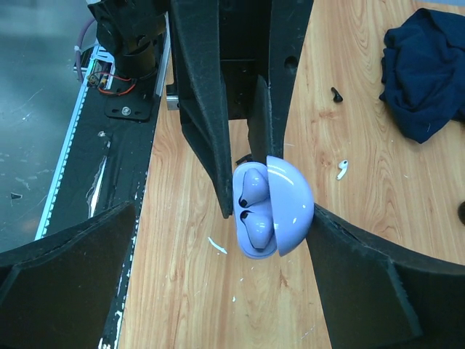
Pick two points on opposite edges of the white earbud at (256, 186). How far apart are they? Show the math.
Physical size ≈ 1.5 cm
Opposite edges: (253, 204), (259, 172)
Size in the image = sqrt((259 - 253)^2 + (204 - 172)^2) = 33 px
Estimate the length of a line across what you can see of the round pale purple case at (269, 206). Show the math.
Physical size ≈ 3.8 cm
Opposite edges: (234, 211), (313, 200)
Size in the image = sqrt((313 - 234)^2 + (211 - 200)^2) = 80 px
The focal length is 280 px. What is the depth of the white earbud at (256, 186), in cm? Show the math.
Distance from the camera = focal length * physical size / size in the image = 280 * 1.5 / 33 = 12.7 cm
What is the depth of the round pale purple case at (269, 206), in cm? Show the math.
Distance from the camera = focal length * physical size / size in the image = 280 * 3.8 / 80 = 13.3 cm
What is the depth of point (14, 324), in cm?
6.8
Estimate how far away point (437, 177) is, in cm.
46.2
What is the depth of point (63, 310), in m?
0.09
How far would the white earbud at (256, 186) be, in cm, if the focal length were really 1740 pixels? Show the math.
Distance from the camera = focal length * physical size / size in the image = 1740 * 1.5 / 33 = 79.1 cm
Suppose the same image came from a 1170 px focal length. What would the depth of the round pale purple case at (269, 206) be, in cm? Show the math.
Distance from the camera = focal length * physical size / size in the image = 1170 * 3.8 / 80 = 55.6 cm
